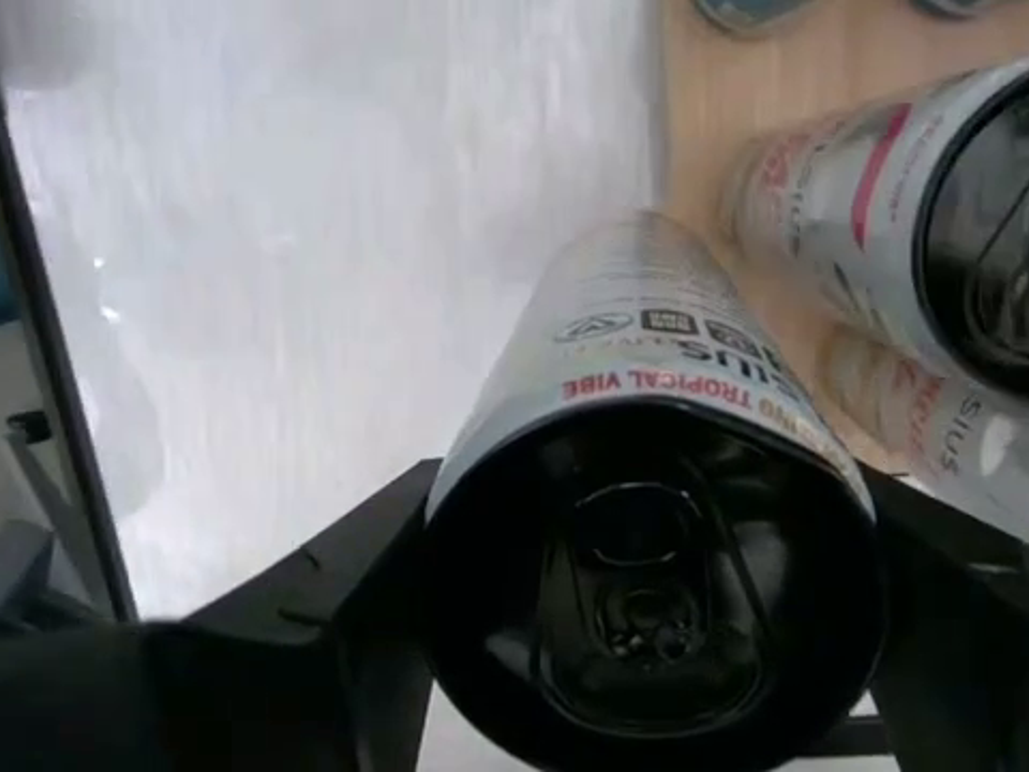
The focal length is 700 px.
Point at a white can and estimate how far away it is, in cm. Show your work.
Pixel: (972, 215)
Endpoints: (991, 69), (991, 387)
Size in the image = 387 - 69 = 318 px
Real size ≈ 5.0 cm
Distance = focal length * real size / size in the image = 700 * 5.0 / 318 = 11.0 cm
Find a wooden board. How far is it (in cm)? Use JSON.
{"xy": [862, 50], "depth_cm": 23.6}
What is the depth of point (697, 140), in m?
0.246
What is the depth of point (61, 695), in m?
0.035
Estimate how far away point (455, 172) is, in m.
0.292
